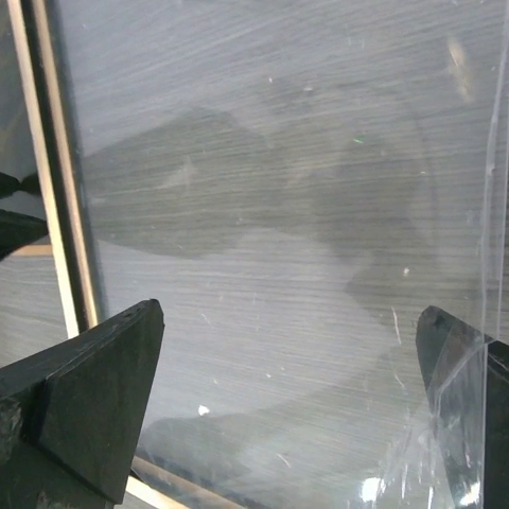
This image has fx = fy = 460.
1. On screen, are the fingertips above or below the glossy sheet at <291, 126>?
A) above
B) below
B) below
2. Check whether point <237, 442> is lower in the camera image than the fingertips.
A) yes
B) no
A) yes
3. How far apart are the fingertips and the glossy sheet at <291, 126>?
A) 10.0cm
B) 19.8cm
A) 10.0cm
